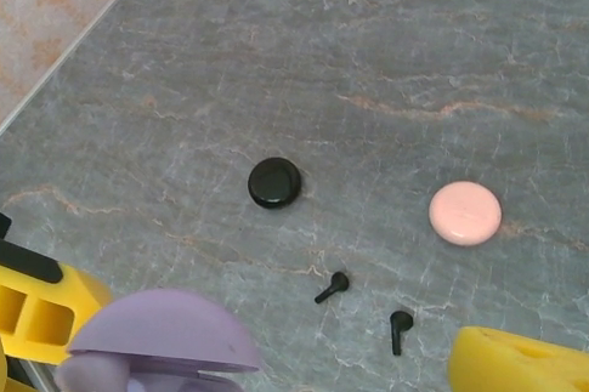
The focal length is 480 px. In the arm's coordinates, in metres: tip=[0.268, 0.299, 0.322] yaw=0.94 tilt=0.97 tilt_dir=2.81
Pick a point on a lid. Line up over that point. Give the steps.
Lid: pixel (165, 325)
Spot straight below the gripper: (260, 355)
Error right in the image ≈ -0.019 m
Error up in the image ≈ 0.006 m
Image right, in the arm's axes = (cos(yaw), sin(yaw)) = (cos(0.94), sin(0.94)) = (0.590, 0.808)
Image up, in the arm's axes = (-sin(yaw), cos(yaw)) = (-0.808, 0.590)
Move = error right × image right + error up × image up = -0.019 × (0.590, 0.808) + 0.006 × (-0.808, 0.590) = (-0.016, -0.012) m
Goal = tip + move = (0.268, 0.299) + (-0.016, -0.012) = (0.252, 0.287) m
Length of the move = √((-0.016)² + (-0.012)²) = 0.02000 m
Lined up already (within 0.02 m)? 0.02000 ≥ 0.02, so no
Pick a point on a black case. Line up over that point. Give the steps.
Black case: pixel (275, 182)
Spot straight below the gripper: (260, 355)
Error right in the image ≈ -0.074 m, after correcting for the viewing angle (in raw pixels, the point is right of the landing spot)
Error up in the image ≈ 0.168 m
Image right, in the arm's axes = (cos(yaw), sin(yaw)) = (cos(0.94), sin(0.94)) = (0.590, 0.808)
Image up, in the arm's axes = (-sin(yaw), cos(yaw)) = (-0.808, 0.590)
Move = error right × image right + error up × image up = -0.074 × (0.590, 0.808) + 0.168 × (-0.808, 0.590) = (-0.179, 0.039) m
Goal = tip + move = (0.268, 0.299) + (-0.179, 0.039) = (0.089, 0.338) m
Length of the move = √((-0.179)² + 0.039²) = 0.183 m
Lined up already (within 0.02 m)? 0.183 ≥ 0.02, so no
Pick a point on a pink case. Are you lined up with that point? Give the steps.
Pink case: pixel (463, 214)
Spot straight below the gripper: (260, 355)
Error right in the image ≈ 0.071 m
Error up in the image ≈ 0.116 m
Image right, in the arm's axes = (cos(yaw), sin(yaw)) = (cos(0.94), sin(0.94)) = (0.590, 0.808)
Image up, in the arm's axes = (-sin(yaw), cos(yaw)) = (-0.808, 0.590)
Move = error right × image right + error up × image up = 0.071 × (0.590, 0.808) + 0.116 × (-0.808, 0.590) = (-0.052, 0.126) m
Goal = tip + move = (0.268, 0.299) + (-0.052, 0.126) = (0.216, 0.425) m
Length of the move = √((-0.052)² + 0.126²) = 0.136 m
Lined up (within 0.02 m)? 0.136 ≥ 0.02, so no
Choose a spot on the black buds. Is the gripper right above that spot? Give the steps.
Black buds: pixel (335, 287)
Spot straight below the gripper: (260, 355)
Error right in the image ≈ -0.031 m, after correcting for the viewing angle (in raw pixels, the point is right of the landing spot)
Error up in the image ≈ 0.073 m
Image right, in the arm's axes = (cos(yaw), sin(yaw)) = (cos(0.94), sin(0.94)) = (0.590, 0.808)
Image up, in the arm's axes = (-sin(yaw), cos(yaw)) = (-0.808, 0.590)
Move = error right × image right + error up × image up = -0.031 × (0.590, 0.808) + 0.073 × (-0.808, 0.590) = (-0.077, 0.018) m
Goal = tip + move = (0.268, 0.299) + (-0.077, 0.018) = (0.191, 0.317) m
Length of the move = √((-0.077)² + 0.018²) = 0.079 m
Lined up (within 0.02 m)? 0.079 ≥ 0.02, so no
